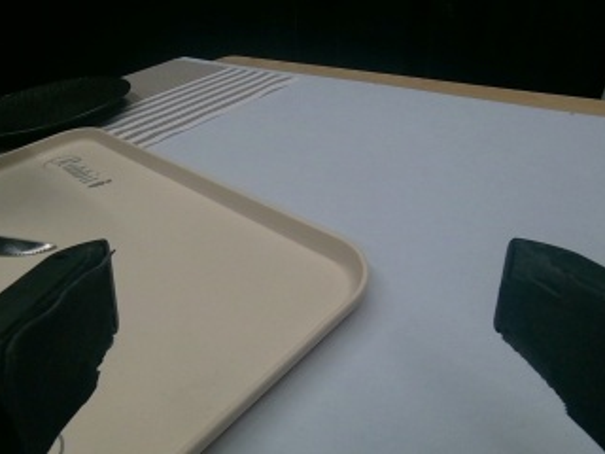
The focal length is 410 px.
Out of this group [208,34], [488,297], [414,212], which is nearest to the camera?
[488,297]

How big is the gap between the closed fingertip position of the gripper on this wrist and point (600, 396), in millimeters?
68

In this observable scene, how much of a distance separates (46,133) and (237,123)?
21.0cm

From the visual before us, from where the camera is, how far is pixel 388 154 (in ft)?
1.137

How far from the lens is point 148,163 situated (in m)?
0.345

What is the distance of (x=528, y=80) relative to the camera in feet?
4.616

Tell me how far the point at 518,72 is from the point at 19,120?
4.732 feet

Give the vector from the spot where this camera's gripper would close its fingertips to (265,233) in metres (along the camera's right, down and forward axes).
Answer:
(-0.023, -0.002, 0.147)

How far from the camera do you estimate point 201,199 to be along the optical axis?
29.7 cm

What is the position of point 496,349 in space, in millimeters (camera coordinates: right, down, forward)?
(84, 53, 187)

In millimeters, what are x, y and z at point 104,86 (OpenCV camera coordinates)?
(-264, -188, 526)

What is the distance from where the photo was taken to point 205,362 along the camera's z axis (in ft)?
0.601

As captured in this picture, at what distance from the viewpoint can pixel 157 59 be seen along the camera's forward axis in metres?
0.714

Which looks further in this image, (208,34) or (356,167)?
(208,34)

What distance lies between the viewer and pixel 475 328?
7.73 inches

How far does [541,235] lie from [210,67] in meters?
0.525

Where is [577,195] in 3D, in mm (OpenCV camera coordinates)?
(179, -20, 283)

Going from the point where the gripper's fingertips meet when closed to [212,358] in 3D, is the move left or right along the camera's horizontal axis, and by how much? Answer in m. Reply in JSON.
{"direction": "left", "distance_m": 0.040}

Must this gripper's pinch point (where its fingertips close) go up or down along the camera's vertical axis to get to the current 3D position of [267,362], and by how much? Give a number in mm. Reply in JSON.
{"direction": "down", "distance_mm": 54}

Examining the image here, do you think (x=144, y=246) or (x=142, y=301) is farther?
(x=144, y=246)

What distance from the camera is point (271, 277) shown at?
0.226m

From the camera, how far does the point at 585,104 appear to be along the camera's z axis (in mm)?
408

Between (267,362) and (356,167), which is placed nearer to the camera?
(267,362)

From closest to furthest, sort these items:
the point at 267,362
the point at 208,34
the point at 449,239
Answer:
the point at 267,362 → the point at 449,239 → the point at 208,34

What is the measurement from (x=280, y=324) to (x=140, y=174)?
0.208m

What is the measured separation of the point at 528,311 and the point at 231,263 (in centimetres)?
17.5

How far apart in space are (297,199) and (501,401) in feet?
0.577
